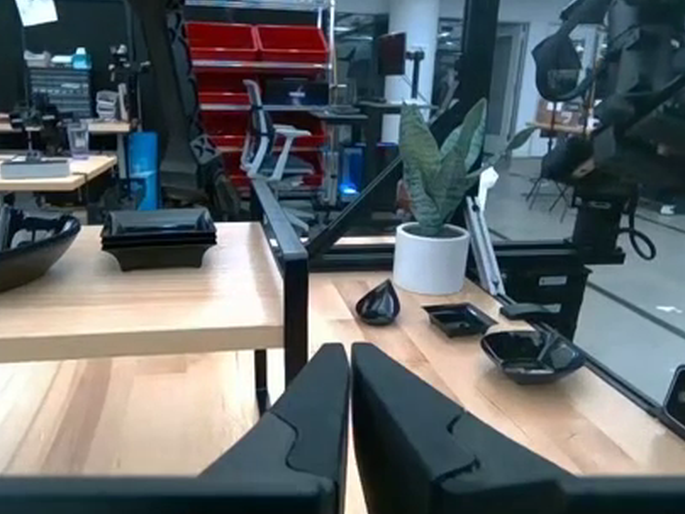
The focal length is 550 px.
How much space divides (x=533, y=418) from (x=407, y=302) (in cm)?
25.4

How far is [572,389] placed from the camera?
19.87 inches

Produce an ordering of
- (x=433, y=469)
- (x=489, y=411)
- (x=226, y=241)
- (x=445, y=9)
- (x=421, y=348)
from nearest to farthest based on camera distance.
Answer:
1. (x=433, y=469)
2. (x=226, y=241)
3. (x=489, y=411)
4. (x=421, y=348)
5. (x=445, y=9)

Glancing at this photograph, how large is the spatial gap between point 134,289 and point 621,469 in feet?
1.162

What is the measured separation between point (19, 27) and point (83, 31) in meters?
0.444

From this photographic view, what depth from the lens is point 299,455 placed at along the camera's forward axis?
0.204 feet

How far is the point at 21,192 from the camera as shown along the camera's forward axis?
1.746 meters

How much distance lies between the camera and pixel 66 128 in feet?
7.472

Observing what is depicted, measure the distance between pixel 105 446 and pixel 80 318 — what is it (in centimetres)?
19.7

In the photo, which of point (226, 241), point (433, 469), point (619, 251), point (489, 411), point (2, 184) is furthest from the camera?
point (2, 184)

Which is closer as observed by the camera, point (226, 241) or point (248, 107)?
point (226, 241)

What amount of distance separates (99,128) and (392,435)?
12.104ft

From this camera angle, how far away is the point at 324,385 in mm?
83

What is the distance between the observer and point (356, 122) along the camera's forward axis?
351.2cm

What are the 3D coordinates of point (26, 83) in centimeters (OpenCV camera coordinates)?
(-221.3, -121.0, 370.1)

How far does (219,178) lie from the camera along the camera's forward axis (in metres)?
0.702

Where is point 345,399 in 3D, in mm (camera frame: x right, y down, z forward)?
(0, 21, 81)

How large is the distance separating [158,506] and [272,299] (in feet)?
0.786

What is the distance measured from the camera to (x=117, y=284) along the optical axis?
28.0cm

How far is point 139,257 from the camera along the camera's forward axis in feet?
0.980

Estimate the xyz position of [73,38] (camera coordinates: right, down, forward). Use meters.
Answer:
(-1.889, -1.534, 3.752)

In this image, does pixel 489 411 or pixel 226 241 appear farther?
pixel 489 411
